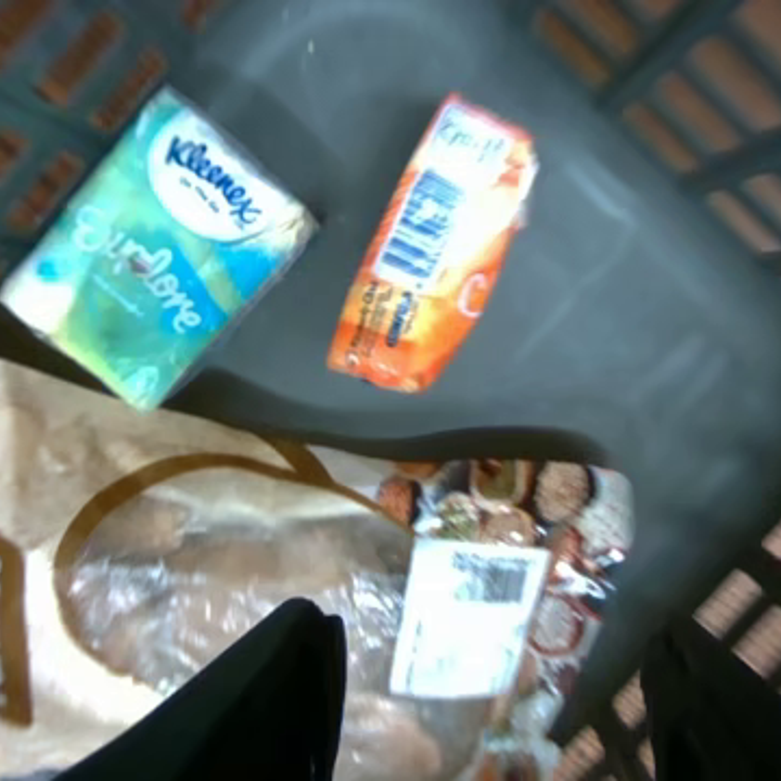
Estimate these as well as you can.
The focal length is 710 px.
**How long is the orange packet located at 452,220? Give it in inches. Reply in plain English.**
The estimated length of the orange packet located at 452,220 is 2.8 inches.

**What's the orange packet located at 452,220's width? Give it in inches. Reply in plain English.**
The real-world width of the orange packet located at 452,220 is close to 1.3 inches.

